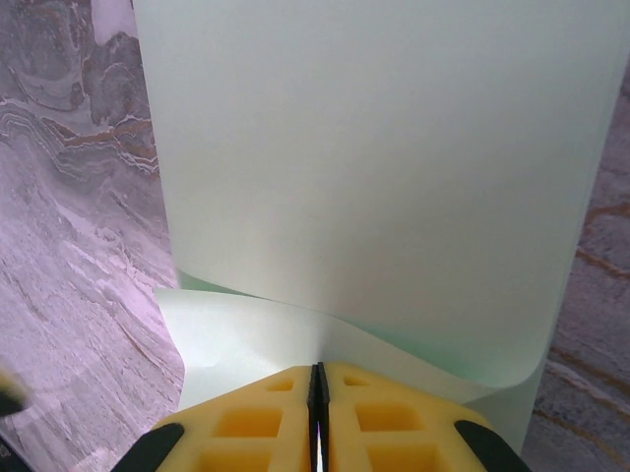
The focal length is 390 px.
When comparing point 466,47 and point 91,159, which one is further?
point 91,159

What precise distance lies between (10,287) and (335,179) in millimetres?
228

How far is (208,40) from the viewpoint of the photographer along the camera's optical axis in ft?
0.278

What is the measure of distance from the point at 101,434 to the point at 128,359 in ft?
0.259

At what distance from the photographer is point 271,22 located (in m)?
0.075

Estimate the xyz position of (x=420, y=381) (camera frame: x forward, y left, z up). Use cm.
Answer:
(7.9, -2.2, -3.0)

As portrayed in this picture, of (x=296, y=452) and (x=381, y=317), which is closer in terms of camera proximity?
(x=296, y=452)

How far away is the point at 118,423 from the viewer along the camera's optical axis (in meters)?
0.182

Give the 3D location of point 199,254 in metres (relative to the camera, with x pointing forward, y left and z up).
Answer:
(0.108, 0.033, -0.005)

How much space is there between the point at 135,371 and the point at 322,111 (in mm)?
135

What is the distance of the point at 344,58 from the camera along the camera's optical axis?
69mm

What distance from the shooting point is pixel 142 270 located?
12.9 cm

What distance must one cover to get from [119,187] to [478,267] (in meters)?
0.109

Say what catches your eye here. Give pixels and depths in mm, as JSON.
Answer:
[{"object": "paper", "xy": [375, 147], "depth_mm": 71}]

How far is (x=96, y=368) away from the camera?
0.580ft

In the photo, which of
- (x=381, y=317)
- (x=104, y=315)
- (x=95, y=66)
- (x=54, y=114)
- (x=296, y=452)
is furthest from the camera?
(x=104, y=315)

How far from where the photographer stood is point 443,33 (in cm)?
5.9

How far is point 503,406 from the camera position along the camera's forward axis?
71 mm
